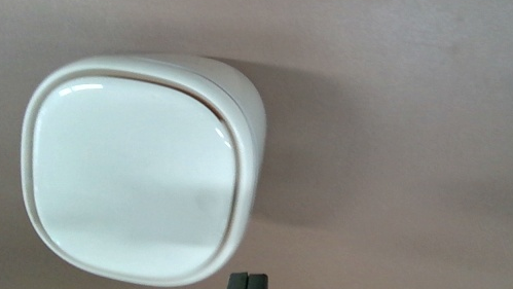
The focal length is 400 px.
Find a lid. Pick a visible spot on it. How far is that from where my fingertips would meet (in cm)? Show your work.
Where the fingertips would meet: pixel (252, 286), depth ≈ 15.5 cm
Lid: pixel (132, 164), depth ≈ 21.7 cm
Forward = object depth - fingertip depth = 21.7 - 15.5 = 6.2 cm
Right of the fingertips ≈ -7.0 cm
Down from the fingertips ≈ -4.5 cm
Straight-line distance = √(forward² + right² + down²) = √(6.2² + (-7.0)² + (-4.5)²) = 10.4 cm
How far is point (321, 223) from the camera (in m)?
0.37
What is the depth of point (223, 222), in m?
0.22
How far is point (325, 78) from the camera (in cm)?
33.0
